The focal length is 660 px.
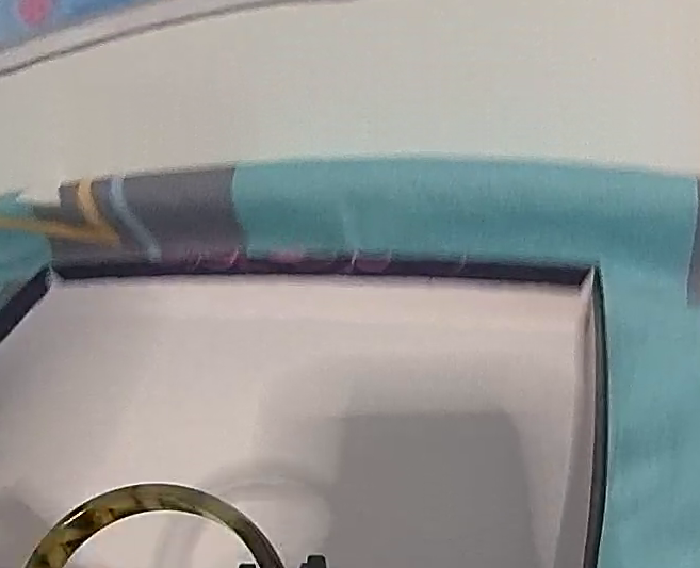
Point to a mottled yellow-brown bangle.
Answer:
(77,533)

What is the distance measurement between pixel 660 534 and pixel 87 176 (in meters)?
0.398

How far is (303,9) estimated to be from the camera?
1.043ft

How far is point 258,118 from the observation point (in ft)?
1.185

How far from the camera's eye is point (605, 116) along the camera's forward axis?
0.295 meters

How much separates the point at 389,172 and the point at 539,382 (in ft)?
0.473

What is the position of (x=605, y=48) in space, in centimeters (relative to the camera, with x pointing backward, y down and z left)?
(-27.9, -11.4, -12.0)

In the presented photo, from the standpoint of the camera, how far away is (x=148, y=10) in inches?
13.42

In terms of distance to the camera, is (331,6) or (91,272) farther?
(91,272)

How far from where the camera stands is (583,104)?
296 mm

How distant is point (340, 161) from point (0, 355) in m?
0.208

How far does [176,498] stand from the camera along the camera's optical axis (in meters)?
0.121

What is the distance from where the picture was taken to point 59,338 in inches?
12.84

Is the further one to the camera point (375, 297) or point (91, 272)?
point (91, 272)

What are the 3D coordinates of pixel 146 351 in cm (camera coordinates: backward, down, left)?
(-30.5, 3.1, 9.8)

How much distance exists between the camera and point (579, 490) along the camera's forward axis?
199mm

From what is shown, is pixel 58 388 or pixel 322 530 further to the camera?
pixel 58 388

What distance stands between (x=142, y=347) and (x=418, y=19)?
0.691ft
